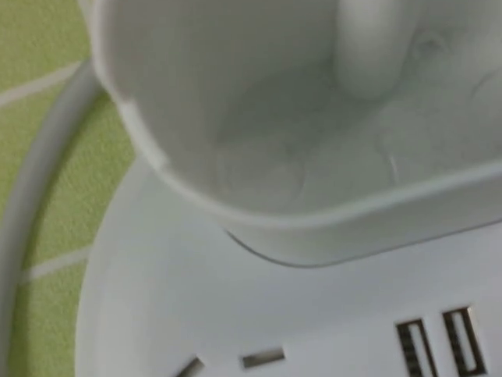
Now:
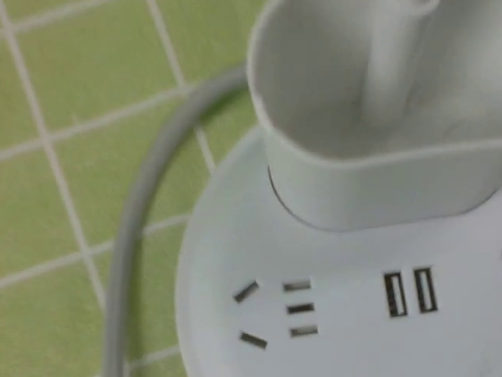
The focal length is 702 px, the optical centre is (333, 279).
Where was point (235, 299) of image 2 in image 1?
out of view
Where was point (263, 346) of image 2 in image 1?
out of view
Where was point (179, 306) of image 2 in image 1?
out of view
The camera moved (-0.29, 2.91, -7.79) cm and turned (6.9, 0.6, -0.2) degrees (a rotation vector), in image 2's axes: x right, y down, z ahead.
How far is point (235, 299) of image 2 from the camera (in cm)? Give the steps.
In image 1: out of view, so can't triangulate
Depth by eye ~ 20.2 cm
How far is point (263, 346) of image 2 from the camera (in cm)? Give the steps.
In image 1: out of view, so can't triangulate
Depth by eye ~ 20.1 cm
